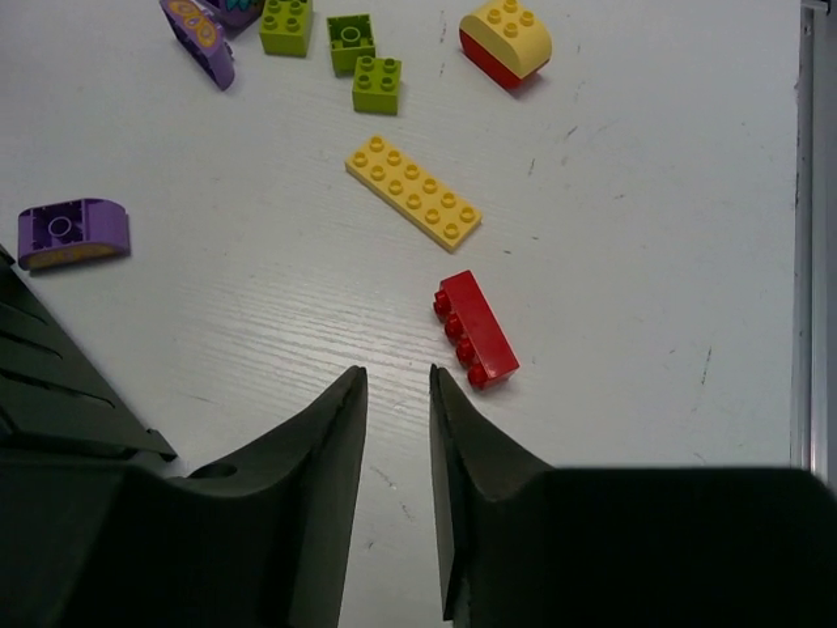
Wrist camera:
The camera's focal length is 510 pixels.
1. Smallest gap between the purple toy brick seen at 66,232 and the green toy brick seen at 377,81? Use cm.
17
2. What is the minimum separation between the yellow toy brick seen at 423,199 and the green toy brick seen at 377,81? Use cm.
3
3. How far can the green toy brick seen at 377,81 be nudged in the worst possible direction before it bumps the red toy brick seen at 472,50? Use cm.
5
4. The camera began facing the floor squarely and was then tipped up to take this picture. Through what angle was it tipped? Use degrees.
19
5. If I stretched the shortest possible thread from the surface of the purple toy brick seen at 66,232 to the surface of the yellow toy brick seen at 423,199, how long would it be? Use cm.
14
